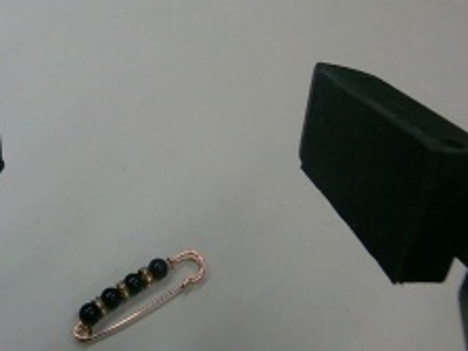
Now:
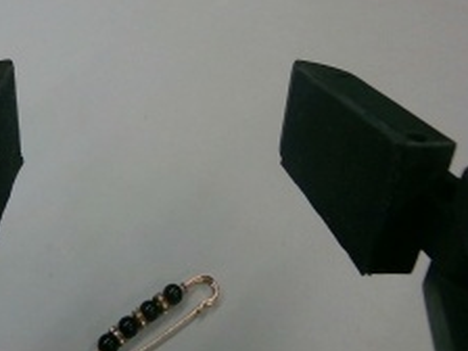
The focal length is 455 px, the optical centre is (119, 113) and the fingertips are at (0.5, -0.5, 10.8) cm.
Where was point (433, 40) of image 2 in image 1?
[438, 40]
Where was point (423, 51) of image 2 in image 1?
[427, 49]
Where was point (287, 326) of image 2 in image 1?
[273, 305]
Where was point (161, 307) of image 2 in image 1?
[146, 280]
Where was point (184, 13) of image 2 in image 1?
[187, 12]
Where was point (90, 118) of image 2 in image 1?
[85, 110]
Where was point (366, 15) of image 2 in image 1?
[370, 15]
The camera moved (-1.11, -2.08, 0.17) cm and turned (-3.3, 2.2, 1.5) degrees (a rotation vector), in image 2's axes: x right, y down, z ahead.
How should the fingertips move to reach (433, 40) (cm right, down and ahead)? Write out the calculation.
Match in image 1: (438, 40)
Lens distortion: small
Corrected for the turn = (438, 40) rotated by (3.3, -2.2, -1.5) degrees = (414, 7)
Shift in y = 7 − 40 = -33 px
Pixels from centre = 7 − 113 = -106 px
Depth = (focal length × move down − pixels from centre × move ahead) ÷ shift = (455 × (-2.08) − (-106) × 0.17) ÷ (-33) = (-946.4 − (-18.02)) ÷ (-33) = -928.38 ÷ (-33) = 28.1 cm
Right of the camera ≈ 19.6 cm
Down from the camera ≈ -4.5 cm
Offset = (right, down, depth) − fingertips = (19.6, -4.5, 28.1) − (0.5, -0.5, 10.8) = (19.1, -4.0, 17.3) cm
Is that point where the fingertips would close? no
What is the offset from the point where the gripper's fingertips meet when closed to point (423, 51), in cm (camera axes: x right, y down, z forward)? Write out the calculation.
Match in image 1: (427, 49)
Lens distortion: small
Corrected for the turn = (427, 49) rotated by (3.3, -2.2, -1.5) degrees = (403, 16)
Shift in y = 16 − 51 = -35 px
Pixels from centre = 16 − 113 = -97 px
Depth = (focal length × move down − pixels from centre × move ahead) ÷ shift = (455 × (-2.08) − (-97) × 0.17) ÷ (-35) = (-946.4 − (-16.49)) ÷ (-35) = -929.91 ÷ (-35) = 26.6 cm
Right of the camera = (x − centre x) × depth ÷ focal length = (423 − 119) × 26.6 ÷ 455 = 17.8 cm
Down from the camera = (y − centre y) × depth ÷ focal length = (51 − 113) × 26.6 ÷ 455 = -3.6 cm
Offset = (right, down, depth) − fingertips = (17.8, -3.6, 26.6) − (0.5, -0.5, 10.8) = (17.3, -3.1, 15.8) cm
Is that point where the fingertips would close? no
